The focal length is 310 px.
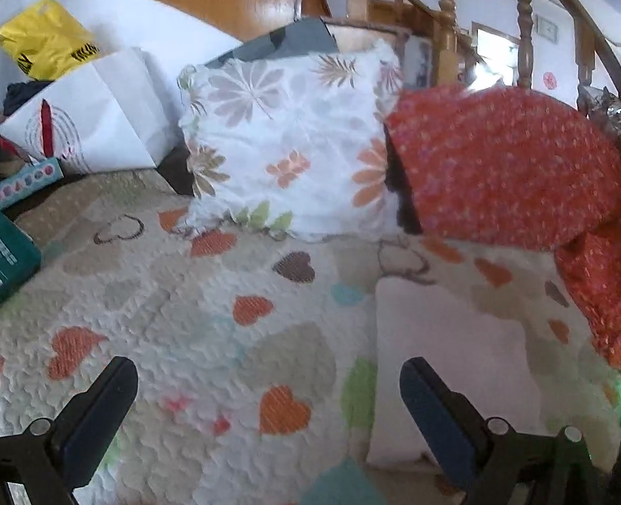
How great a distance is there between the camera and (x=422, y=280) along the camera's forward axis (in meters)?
0.51

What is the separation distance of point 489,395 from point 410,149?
497 millimetres

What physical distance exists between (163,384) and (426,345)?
31.0 cm

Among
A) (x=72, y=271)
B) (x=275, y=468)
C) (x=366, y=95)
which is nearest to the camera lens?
(x=275, y=468)

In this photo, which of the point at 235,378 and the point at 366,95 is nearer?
the point at 235,378

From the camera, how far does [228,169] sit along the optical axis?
581 mm

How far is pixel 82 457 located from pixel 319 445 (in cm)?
25.3

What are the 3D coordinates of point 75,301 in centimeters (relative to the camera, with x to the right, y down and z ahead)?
(-34.5, 7.0, 36.1)

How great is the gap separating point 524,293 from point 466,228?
22.0cm

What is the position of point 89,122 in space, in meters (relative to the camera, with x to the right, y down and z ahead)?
(-0.496, -0.313, 0.542)

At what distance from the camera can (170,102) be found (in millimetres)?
729

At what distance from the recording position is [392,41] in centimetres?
61.2

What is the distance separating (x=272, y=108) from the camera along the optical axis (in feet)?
1.82

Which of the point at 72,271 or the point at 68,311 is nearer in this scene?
the point at 68,311

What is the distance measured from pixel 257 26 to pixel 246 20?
3.6cm

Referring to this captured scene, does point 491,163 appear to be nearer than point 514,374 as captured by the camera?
No

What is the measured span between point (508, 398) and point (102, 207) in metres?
0.81

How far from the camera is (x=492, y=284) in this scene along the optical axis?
51.0 centimetres

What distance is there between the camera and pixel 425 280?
509mm

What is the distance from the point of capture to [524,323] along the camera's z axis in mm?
433

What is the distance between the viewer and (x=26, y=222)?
0.42 metres

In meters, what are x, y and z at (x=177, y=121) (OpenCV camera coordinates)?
(-0.354, -0.367, 0.749)

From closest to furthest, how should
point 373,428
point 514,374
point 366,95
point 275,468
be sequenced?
point 275,468
point 373,428
point 514,374
point 366,95
